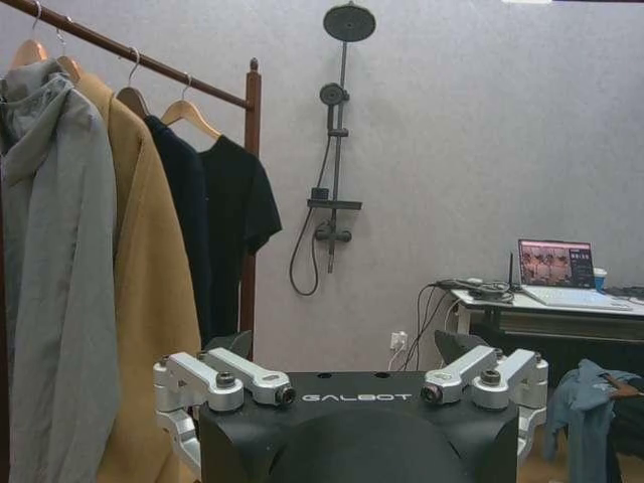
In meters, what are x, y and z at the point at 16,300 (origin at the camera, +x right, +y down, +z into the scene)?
(-0.511, 0.091, 0.656)

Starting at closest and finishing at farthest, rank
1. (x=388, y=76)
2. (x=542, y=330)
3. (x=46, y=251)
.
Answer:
1. (x=46, y=251)
2. (x=542, y=330)
3. (x=388, y=76)

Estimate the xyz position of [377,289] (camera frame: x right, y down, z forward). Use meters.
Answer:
(0.293, 0.231, 2.123)

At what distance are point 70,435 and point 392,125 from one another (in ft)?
6.152

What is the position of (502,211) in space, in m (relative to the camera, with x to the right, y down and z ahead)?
(0.933, -0.178, 2.051)

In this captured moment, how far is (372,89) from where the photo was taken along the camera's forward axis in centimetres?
203.0

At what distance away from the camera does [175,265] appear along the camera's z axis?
65.3 centimetres

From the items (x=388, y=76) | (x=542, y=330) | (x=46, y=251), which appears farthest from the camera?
(x=388, y=76)

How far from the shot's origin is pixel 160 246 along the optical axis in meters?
0.640

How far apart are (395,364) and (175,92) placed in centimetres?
185.8

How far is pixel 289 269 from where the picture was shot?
2136mm

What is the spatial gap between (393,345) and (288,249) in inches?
30.30

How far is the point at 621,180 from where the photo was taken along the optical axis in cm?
200.4

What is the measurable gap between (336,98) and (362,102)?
235mm

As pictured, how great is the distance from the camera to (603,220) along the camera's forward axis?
6.651ft

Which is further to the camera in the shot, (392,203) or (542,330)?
(392,203)

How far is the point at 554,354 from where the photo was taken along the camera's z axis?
1.669 metres

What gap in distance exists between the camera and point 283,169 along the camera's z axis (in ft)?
6.862

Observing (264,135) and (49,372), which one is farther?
(264,135)

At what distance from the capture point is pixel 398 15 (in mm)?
1989

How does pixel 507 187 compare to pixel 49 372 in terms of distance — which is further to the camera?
pixel 507 187

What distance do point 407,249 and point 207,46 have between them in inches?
58.43

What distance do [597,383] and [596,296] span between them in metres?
0.553
